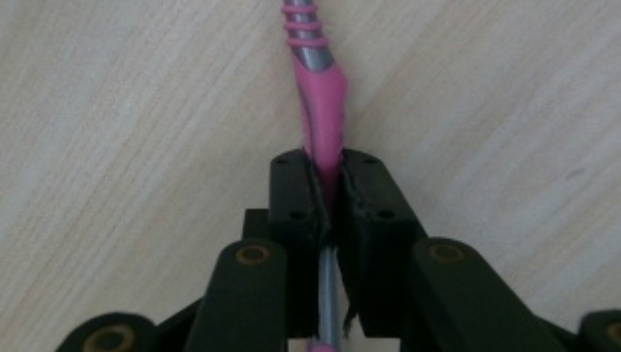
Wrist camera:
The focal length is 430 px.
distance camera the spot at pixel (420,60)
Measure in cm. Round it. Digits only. 10
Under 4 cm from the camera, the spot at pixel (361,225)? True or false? false
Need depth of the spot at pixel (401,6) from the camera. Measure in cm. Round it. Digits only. 10
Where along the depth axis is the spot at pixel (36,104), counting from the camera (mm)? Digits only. 106
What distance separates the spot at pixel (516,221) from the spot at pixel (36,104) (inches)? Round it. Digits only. 5
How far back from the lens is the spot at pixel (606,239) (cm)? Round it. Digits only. 12
